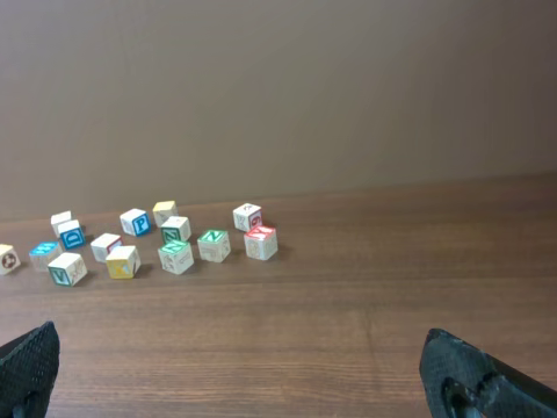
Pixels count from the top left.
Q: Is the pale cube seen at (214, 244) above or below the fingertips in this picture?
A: The pale cube seen at (214, 244) appears above the fingertips in the picture.
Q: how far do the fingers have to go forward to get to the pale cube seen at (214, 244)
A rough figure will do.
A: 0.33 m from the fingertips.
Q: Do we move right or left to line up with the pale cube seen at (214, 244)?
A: Easy: left.
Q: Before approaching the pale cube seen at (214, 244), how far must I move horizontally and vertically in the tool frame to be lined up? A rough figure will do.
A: Shift 0.03 m left and 0.16 m down.
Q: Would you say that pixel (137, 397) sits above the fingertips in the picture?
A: No.
